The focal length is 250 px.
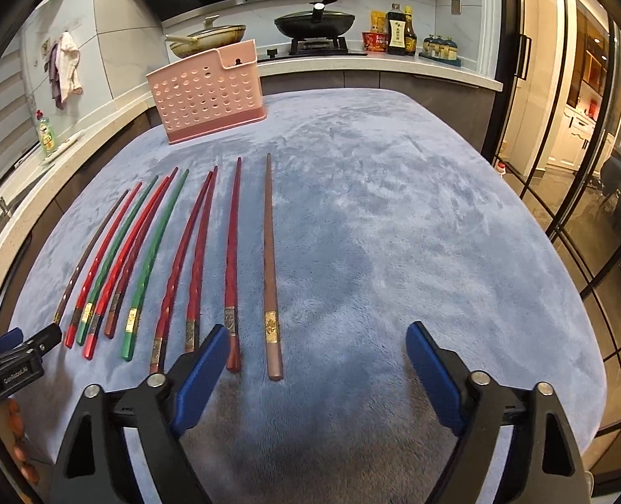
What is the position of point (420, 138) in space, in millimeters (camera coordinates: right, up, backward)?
(142, 150, -288)

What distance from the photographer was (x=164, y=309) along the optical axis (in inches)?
5.90

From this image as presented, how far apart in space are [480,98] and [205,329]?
111.5 centimetres

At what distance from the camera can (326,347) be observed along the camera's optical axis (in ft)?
0.424

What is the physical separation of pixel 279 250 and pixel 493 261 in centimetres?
15.8

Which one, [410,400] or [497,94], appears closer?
[410,400]

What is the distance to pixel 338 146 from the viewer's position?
276mm

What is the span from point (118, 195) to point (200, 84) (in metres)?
0.209

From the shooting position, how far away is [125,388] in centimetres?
11.6

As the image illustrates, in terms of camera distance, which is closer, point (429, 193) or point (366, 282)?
point (366, 282)

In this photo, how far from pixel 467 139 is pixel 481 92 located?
22.6 centimetres

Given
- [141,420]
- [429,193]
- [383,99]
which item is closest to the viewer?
[141,420]

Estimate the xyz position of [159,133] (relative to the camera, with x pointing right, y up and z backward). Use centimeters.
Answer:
(-34.3, 27.0, -45.7)

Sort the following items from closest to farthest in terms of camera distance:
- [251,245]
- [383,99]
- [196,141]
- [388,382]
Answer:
[388,382] → [251,245] → [196,141] → [383,99]

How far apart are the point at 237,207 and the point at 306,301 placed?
0.373ft

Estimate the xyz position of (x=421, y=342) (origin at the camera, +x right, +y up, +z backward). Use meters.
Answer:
(0.047, -0.038, -0.096)

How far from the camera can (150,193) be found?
10.50 inches

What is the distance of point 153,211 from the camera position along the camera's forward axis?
23.4 cm

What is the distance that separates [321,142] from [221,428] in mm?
296

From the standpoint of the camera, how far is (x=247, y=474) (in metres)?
0.085

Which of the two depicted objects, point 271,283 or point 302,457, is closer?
point 302,457

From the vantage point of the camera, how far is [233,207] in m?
0.216

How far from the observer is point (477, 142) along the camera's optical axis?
84.6 centimetres
